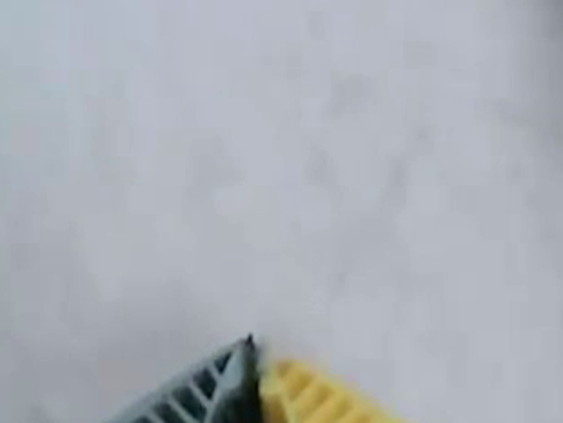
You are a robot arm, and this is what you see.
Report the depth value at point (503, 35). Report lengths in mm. 206 millimetres
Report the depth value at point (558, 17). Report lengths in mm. 206 millimetres
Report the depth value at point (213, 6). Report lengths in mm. 226 millimetres
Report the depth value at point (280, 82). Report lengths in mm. 212 millimetres
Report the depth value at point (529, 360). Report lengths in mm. 170 millimetres
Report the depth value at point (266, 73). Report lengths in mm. 214 millimetres
